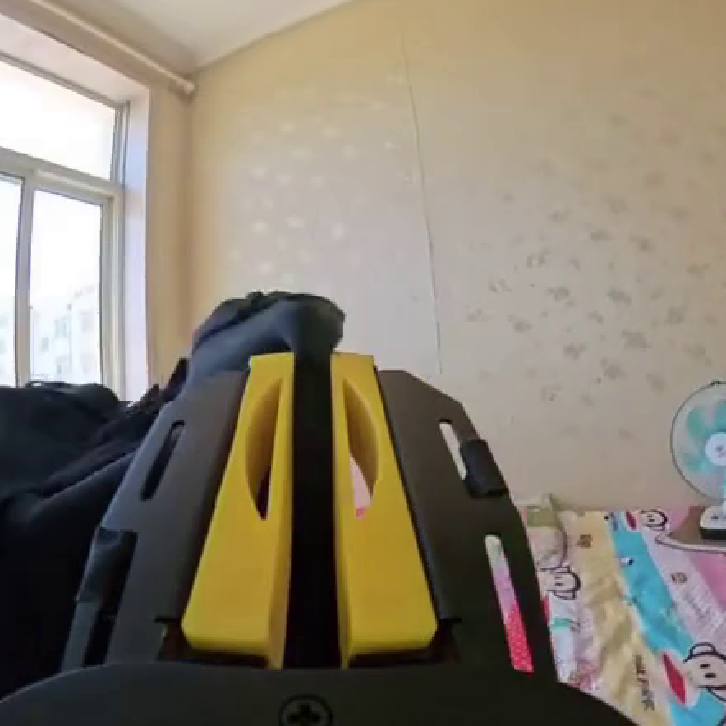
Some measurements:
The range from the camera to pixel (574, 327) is 159 centimeters.
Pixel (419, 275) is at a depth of 185 centimeters.
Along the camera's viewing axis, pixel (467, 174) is 175 centimeters out.
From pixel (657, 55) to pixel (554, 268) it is 100 centimeters.
